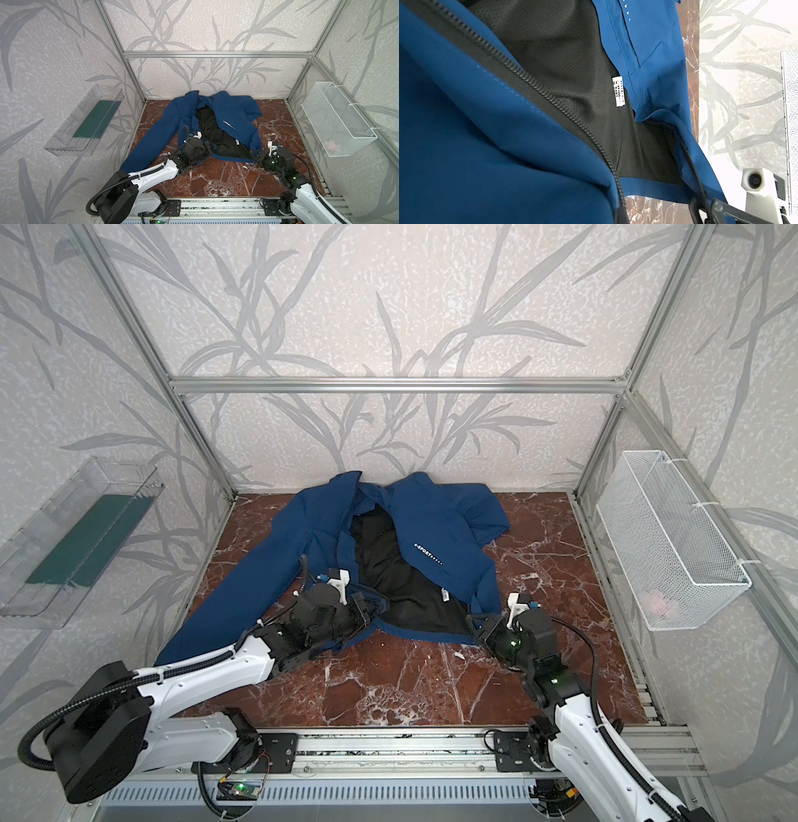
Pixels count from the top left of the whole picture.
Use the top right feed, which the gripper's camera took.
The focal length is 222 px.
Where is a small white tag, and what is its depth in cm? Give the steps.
Location: (619, 90)
Edges: (616, 76), (621, 106)
Size in pixels = √((621 − 616)² + (106 − 76)²) = 30 px
Real size ≈ 3.7 cm
Depth = focal length × real size ÷ size in pixels = 222 × 3.7 ÷ 30 = 27.4 cm
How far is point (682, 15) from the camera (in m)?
0.559
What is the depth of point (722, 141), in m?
0.669
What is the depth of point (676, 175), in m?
0.307
